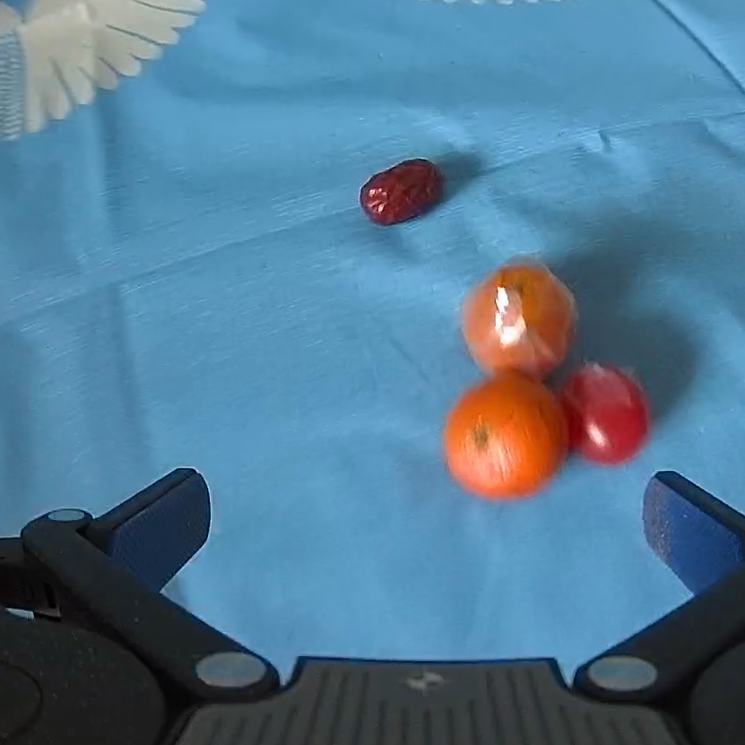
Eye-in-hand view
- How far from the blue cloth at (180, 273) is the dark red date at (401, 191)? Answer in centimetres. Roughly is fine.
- 9cm
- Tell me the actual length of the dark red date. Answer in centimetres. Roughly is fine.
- 3cm
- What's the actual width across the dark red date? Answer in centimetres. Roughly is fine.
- 2cm
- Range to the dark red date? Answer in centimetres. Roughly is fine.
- 25cm
